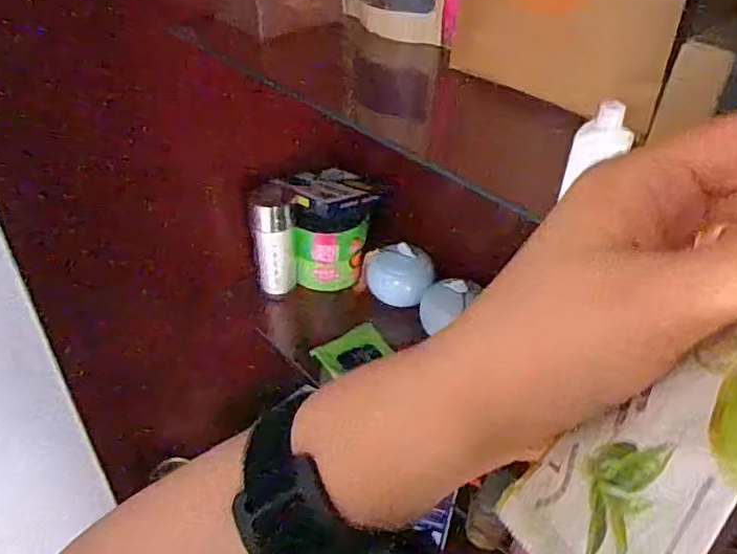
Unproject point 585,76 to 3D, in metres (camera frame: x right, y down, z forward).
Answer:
(0.206, -0.190, 0.594)

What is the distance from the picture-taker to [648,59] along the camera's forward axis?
0.562m

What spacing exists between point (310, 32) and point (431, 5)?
0.167m

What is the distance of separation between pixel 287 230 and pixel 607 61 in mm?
532

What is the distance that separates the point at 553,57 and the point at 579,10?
4.6 centimetres

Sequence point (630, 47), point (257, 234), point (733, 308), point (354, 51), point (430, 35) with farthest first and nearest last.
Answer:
point (257, 234) > point (354, 51) > point (430, 35) > point (630, 47) > point (733, 308)

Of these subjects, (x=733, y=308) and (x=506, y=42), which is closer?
(x=733, y=308)

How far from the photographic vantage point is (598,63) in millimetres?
583

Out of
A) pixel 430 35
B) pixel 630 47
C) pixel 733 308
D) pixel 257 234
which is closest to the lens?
pixel 733 308

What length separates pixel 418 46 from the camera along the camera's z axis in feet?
2.525

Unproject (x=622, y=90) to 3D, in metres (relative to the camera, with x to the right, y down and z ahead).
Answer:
(0.238, -0.175, 0.585)

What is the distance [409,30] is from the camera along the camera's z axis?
2.496 feet

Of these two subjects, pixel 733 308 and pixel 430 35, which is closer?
pixel 733 308

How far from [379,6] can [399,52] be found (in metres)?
0.061

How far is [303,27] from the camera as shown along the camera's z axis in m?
0.790

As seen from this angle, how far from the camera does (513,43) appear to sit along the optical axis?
599 mm

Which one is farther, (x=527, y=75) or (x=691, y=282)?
(x=527, y=75)

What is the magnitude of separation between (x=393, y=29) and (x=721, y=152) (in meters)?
0.665

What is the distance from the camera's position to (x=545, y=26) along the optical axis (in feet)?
1.910

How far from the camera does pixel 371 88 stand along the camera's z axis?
858mm

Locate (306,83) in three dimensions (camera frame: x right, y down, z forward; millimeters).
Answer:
(-85, -265, 851)

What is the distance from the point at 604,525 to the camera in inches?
5.92

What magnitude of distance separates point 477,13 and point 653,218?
0.488 metres
